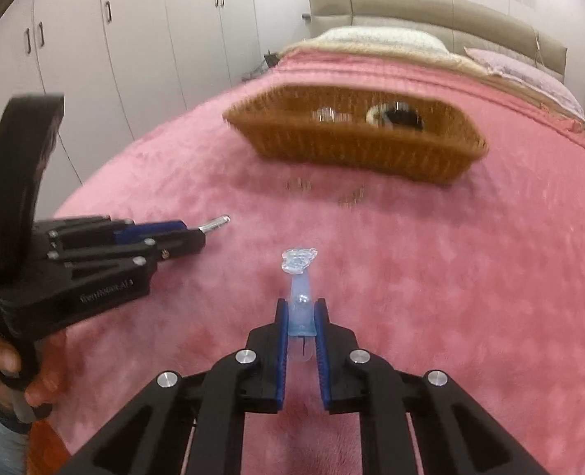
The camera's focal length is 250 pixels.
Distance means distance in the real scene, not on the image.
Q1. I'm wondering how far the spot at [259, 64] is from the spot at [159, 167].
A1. 1950 mm

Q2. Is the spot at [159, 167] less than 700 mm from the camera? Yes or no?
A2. yes

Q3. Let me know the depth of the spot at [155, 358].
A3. 134 mm

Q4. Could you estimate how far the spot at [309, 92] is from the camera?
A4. 359 mm

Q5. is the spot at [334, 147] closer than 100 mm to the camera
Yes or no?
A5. no

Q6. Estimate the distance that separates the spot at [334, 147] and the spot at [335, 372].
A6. 221 mm

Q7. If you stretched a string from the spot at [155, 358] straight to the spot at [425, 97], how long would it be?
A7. 434 mm

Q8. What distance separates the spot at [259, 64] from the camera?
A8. 1747 mm

